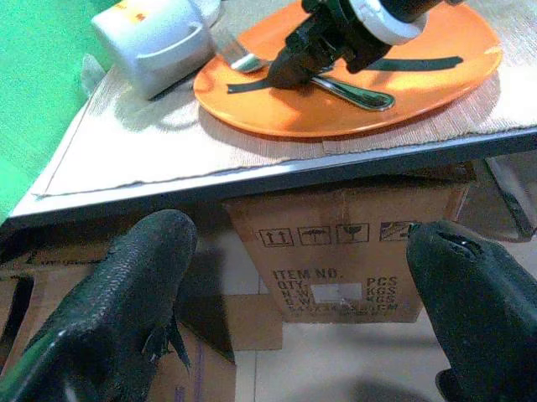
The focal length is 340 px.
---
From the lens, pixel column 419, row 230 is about 3.7 inches away.
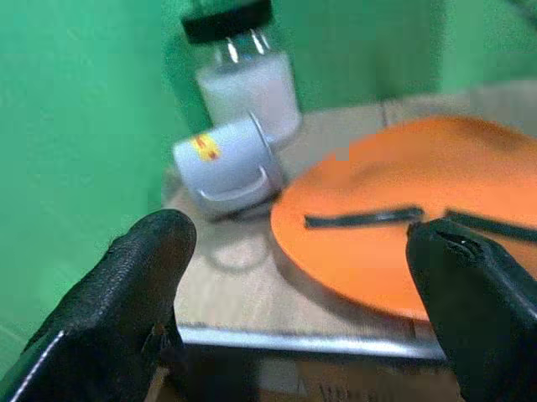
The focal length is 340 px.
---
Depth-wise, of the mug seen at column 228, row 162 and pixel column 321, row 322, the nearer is pixel column 321, row 322.
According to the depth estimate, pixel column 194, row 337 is 10.0 inches from the camera.
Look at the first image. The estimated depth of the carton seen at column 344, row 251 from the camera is 21.8 inches.
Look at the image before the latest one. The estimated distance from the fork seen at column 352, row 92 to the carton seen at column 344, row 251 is 13.2 inches.
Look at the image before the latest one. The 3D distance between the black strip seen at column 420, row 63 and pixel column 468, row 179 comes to 8.5 inches.
